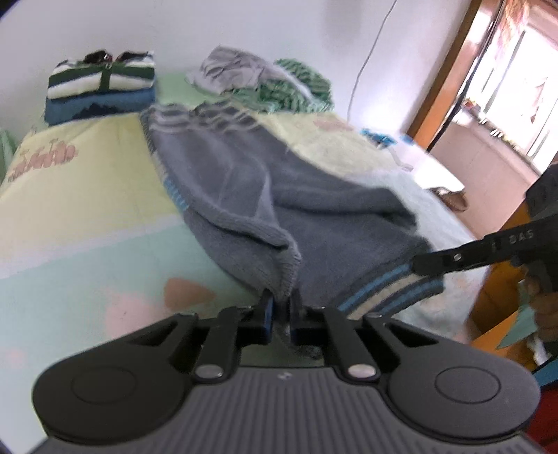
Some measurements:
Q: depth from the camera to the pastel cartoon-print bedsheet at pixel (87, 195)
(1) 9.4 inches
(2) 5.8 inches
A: (1) 9.4 inches
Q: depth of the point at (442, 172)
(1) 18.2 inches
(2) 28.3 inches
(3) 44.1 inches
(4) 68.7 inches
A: (3) 44.1 inches
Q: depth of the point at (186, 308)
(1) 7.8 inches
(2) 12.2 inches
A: (1) 7.8 inches
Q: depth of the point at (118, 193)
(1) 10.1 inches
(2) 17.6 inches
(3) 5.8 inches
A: (1) 10.1 inches
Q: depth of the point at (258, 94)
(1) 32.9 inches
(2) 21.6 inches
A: (2) 21.6 inches
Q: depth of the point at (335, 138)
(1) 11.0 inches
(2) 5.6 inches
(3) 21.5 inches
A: (3) 21.5 inches
